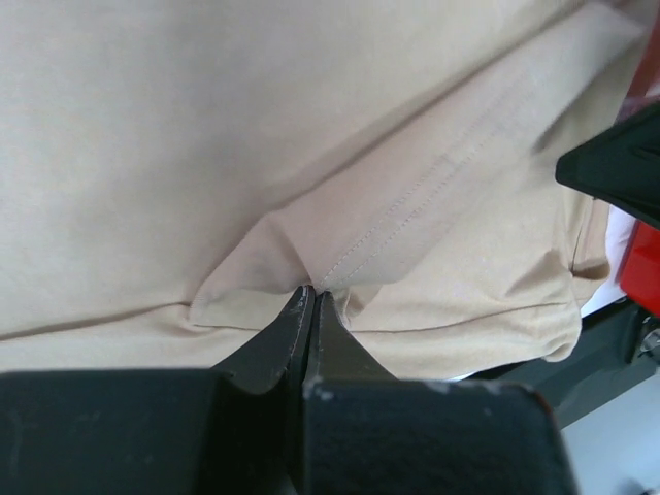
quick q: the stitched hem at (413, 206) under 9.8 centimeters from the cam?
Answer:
nope
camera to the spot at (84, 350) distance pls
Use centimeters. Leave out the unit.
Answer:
16.3
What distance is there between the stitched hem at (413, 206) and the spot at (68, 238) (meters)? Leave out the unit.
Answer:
0.135
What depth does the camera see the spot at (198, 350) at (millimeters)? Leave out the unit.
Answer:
181
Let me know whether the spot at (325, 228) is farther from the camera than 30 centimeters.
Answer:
nope
